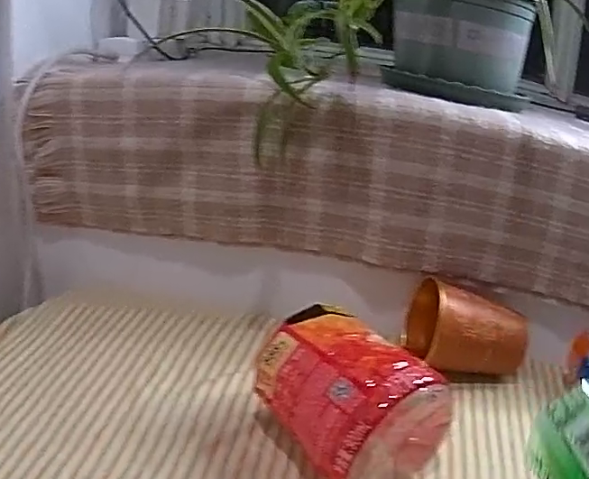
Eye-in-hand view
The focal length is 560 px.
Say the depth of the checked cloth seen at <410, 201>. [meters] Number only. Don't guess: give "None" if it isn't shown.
0.422

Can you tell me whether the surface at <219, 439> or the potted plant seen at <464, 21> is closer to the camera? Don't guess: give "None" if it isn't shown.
surface at <219, 439>

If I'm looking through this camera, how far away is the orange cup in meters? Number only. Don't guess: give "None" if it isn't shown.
0.387

